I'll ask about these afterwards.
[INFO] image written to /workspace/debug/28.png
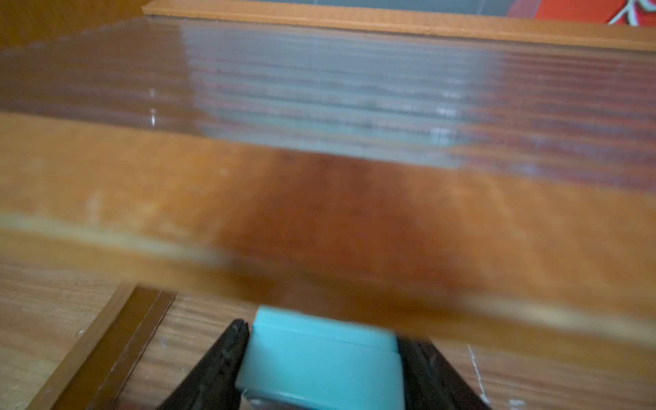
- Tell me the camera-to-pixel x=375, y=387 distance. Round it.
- Looks like 8 centimetres.
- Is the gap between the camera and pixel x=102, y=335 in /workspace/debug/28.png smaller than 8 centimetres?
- no
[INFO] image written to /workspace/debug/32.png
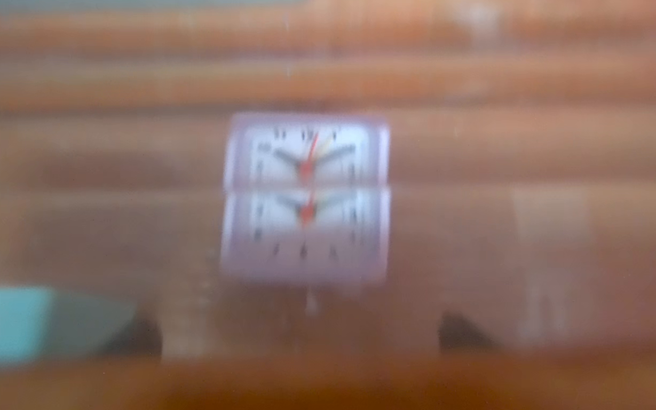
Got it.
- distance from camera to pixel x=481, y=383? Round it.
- Depth: 9 centimetres.
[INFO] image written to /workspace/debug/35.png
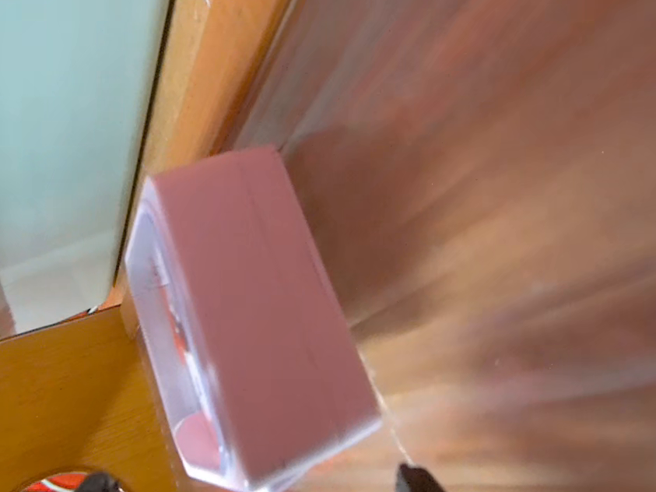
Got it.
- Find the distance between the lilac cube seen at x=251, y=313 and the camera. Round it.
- I'd estimate 10 centimetres.
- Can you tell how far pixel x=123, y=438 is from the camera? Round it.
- Around 31 centimetres.
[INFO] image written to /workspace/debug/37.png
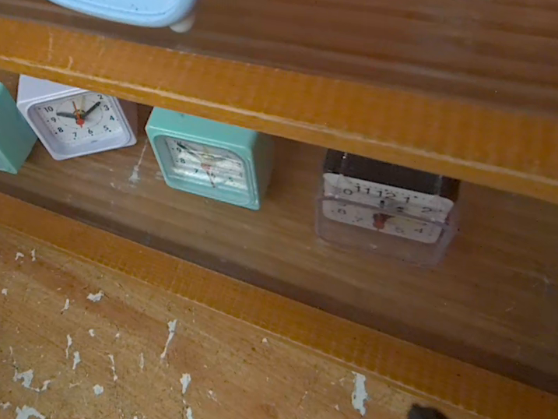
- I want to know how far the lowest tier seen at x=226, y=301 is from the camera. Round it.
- Its depth is about 29 centimetres.
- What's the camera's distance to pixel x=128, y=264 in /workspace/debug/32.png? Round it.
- Pixel x=128, y=264 in /workspace/debug/32.png sits about 17 centimetres away.
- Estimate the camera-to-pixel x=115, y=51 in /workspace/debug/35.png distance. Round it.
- 18 centimetres, roughly.
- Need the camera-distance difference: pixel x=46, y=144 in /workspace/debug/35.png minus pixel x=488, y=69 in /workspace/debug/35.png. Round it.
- Around 12 centimetres, I think.
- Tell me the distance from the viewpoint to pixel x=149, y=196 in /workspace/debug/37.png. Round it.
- About 34 centimetres from the camera.
